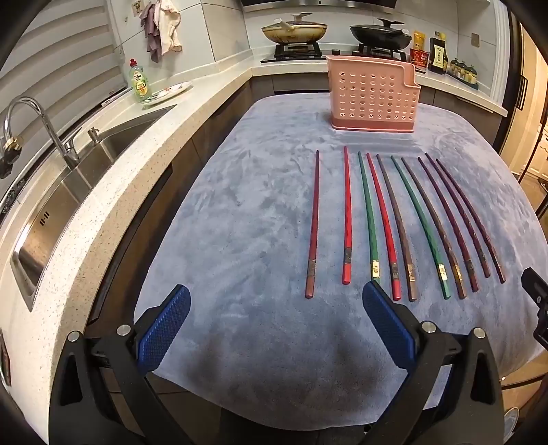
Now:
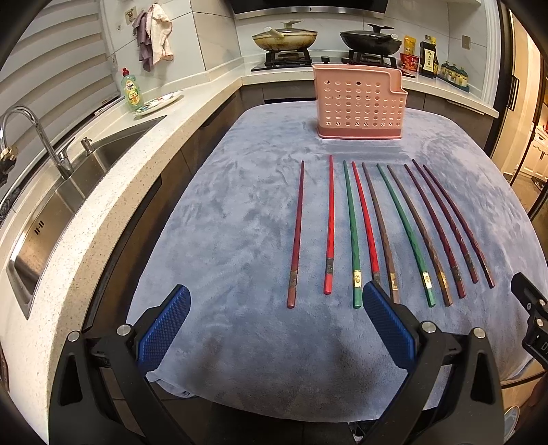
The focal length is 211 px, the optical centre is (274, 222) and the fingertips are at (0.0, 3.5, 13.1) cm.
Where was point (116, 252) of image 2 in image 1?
[125, 240]
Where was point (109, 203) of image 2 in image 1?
[118, 190]
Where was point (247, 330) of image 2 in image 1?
[264, 320]
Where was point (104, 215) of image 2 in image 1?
[113, 202]
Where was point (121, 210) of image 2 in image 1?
[130, 197]
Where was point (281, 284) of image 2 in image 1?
[300, 273]
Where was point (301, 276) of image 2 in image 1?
[319, 265]
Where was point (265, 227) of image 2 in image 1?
[282, 215]
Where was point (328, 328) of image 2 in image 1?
[347, 318]
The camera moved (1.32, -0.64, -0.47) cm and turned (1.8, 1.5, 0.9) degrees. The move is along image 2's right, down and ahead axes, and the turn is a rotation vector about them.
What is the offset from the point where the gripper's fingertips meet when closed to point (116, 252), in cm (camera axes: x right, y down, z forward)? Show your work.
Same point in image 1: (125, 240)
Lens distortion: too large to triangulate
Estimated depth ≈ 23.7 cm
Right of the camera ≈ -22.6 cm
Down from the camera ≈ 4.4 cm
From the fingertips = (right, down, depth) - fingertips = (-22.6, 4.4, 23.7) - (0.0, 3.5, 13.1) = (-22.6, 0.9, 10.6) cm
Is that point where the fingertips would close? no
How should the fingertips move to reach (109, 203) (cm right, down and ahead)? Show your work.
Same point in image 1: (118, 190)
Lens distortion: too large to triangulate
Estimated depth ≈ 23.5 cm
Right of the camera ≈ -23.9 cm
Down from the camera ≈ -2.7 cm
From the fingertips = (right, down, depth) - fingertips = (-23.9, -2.7, 23.5) - (0.0, 3.5, 13.1) = (-23.9, -6.2, 10.4) cm
Is that point where the fingertips would close? no
